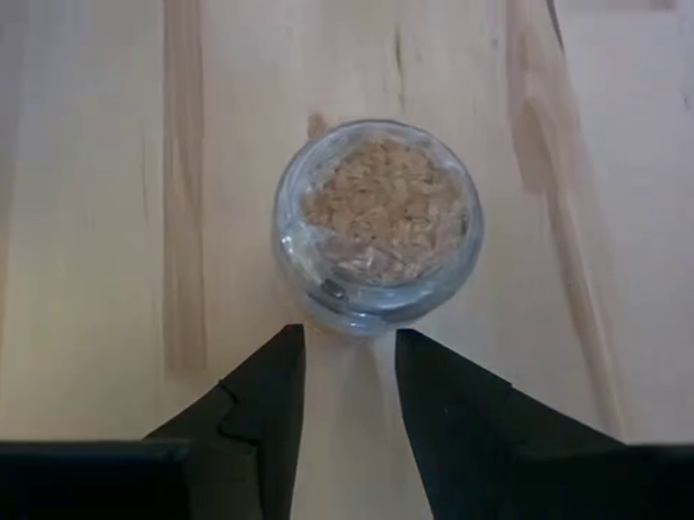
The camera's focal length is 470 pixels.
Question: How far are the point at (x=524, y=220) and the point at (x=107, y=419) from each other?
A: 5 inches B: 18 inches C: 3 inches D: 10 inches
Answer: A

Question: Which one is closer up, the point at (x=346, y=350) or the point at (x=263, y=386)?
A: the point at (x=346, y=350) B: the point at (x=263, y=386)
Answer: B

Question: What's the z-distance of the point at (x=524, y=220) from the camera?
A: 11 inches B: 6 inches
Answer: B

